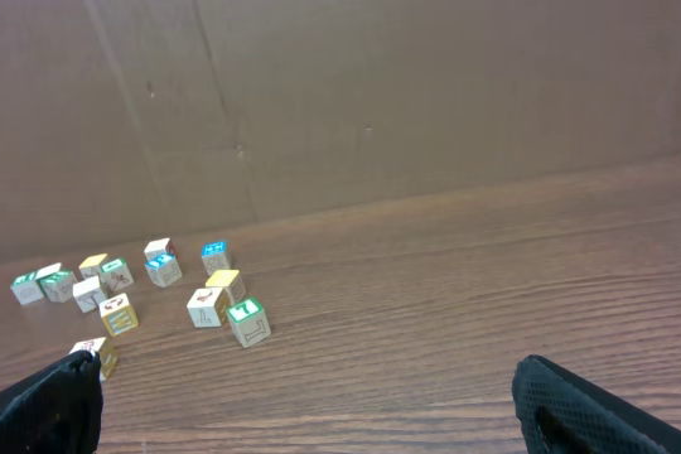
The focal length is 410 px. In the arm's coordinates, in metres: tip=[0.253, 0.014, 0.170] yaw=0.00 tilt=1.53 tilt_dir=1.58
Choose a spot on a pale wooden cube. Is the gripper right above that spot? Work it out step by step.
Pale wooden cube: at (209, 303)
Spot straight below the gripper: below the image
Offset right in the image ≈ -0.147 m
Offset up in the image ≈ 0.265 m
Image right, in the arm's axes = (cos(yaw), sin(yaw)) = (cos(0.00), sin(0.00)) = (1.000, 0.000)
Image up, in the arm's axes = (-sin(yaw), cos(yaw)) = (0.000, 1.000)
Move = offset right · image right + offset up · image up = -0.147 · (1.000, 0.000) + 0.265 · (0.000, 1.000) = (-0.147, 0.265) m
New position = tip + move = (0.253, 0.014) + (-0.147, 0.265) = (0.106, 0.279) m
Distance to move = √((-0.147)² + 0.265²) = 0.303 m
Lined up (within 0.02 m)? 0.303 ≥ 0.02, so no
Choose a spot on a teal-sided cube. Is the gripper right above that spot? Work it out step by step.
Teal-sided cube: at (245, 314)
Spot straight below the gripper: below the image
Offset right in the image ≈ -0.104 m
Offset up in the image ≈ 0.235 m
Image right, in the arm's axes = (cos(yaw), sin(yaw)) = (cos(0.00), sin(0.00)) = (1.000, 0.000)
Image up, in the arm's axes = (-sin(yaw), cos(yaw)) = (0.000, 1.000)
Move = offset right · image right + offset up · image up = -0.104 · (1.000, 0.000) + 0.235 · (0.000, 1.000) = (-0.104, 0.235) m
New position = tip + move = (0.253, 0.014) + (-0.104, 0.235) = (0.149, 0.249) m
Distance to move = √((-0.104)² + 0.235²) = 0.257 m
Lined up (within 0.02 m)? 0.257 ≥ 0.02, so no
